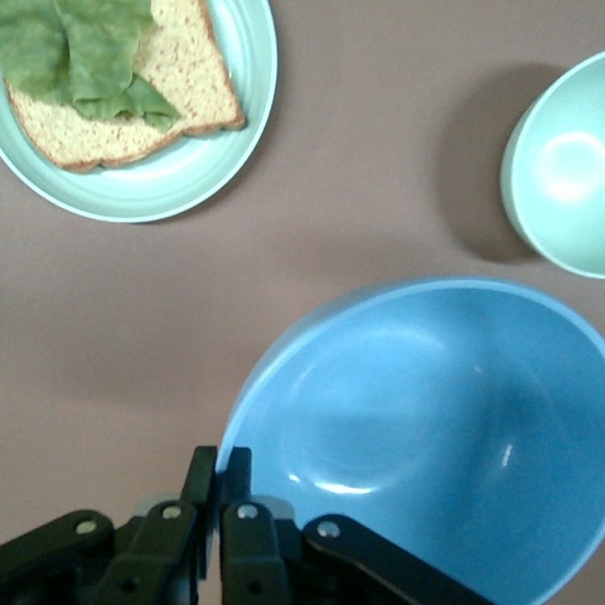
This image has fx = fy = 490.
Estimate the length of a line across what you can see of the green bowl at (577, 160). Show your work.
Real span ≈ 12.4 cm
Edge pixels: (576, 66), (576, 272)
Span in pixels = 272 - 66 = 206 px
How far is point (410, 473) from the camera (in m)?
0.20
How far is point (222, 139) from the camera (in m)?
0.33
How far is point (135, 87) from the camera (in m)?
0.31
